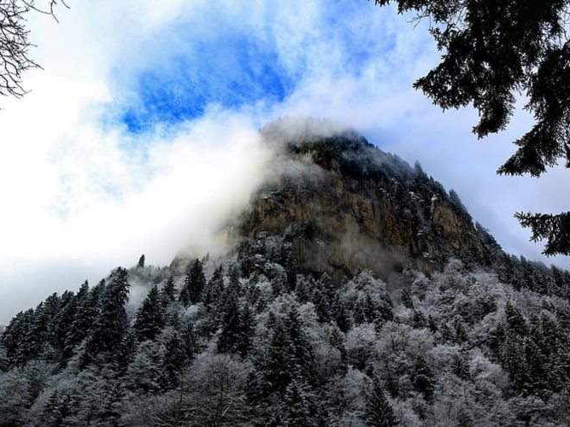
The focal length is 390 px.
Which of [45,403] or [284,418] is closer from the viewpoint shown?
[284,418]

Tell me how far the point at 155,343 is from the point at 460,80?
48.8 metres

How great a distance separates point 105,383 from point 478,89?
44953mm

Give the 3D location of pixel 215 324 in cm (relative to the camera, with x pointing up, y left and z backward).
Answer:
(-1520, 951, -5396)

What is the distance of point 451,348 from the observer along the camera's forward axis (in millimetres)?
53608

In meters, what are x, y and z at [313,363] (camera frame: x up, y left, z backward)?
(-16.29, -3.06, -42.65)

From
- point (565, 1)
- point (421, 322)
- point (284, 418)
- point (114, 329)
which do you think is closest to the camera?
point (565, 1)

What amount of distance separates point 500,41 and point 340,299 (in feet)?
253

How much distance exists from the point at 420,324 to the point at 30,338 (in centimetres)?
5903

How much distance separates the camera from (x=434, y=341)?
57.4m

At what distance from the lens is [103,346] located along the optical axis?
47.9 metres

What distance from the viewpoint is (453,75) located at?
547 centimetres

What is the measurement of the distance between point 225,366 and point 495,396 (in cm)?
3210

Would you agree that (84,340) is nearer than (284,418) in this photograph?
No

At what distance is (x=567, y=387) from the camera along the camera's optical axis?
34760 millimetres

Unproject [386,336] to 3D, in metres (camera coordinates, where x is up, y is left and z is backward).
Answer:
(-17.48, -14.49, -55.94)

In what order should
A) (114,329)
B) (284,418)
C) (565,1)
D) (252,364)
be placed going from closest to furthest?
(565,1) → (284,418) → (252,364) → (114,329)

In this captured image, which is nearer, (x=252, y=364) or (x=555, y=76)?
(x=555, y=76)

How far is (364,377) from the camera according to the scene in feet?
148

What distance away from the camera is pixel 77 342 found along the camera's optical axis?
2068 inches

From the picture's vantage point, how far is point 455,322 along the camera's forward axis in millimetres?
69998

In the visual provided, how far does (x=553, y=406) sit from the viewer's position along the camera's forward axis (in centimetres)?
3692

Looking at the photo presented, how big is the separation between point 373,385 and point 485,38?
36154mm
